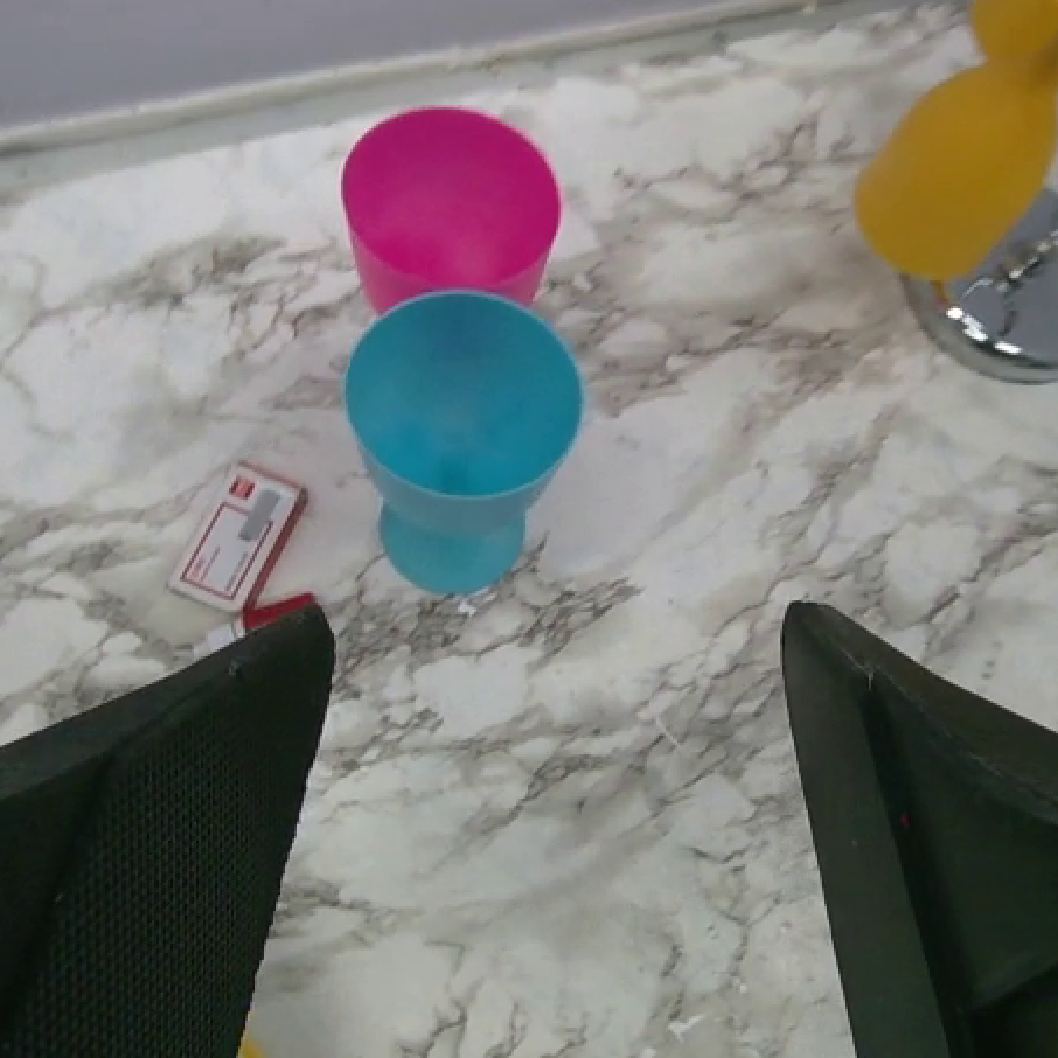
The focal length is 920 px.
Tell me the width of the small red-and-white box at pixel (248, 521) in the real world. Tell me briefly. Probably around 40 mm.
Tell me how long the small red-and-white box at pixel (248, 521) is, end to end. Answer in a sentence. I'd put the small red-and-white box at pixel (248, 521) at 71 mm.
